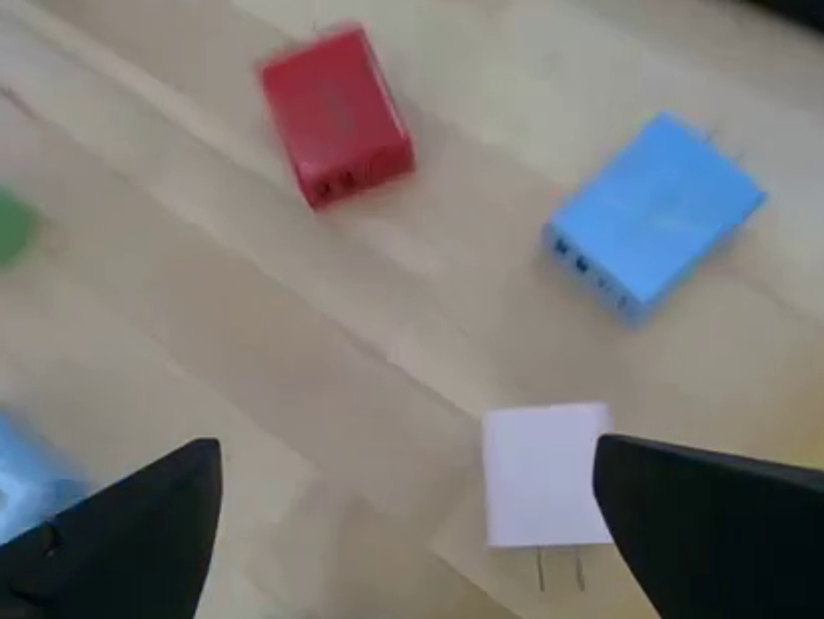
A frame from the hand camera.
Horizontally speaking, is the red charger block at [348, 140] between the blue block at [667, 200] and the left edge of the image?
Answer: yes
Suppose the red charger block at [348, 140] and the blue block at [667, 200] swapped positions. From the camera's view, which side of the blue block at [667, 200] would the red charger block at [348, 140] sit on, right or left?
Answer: right
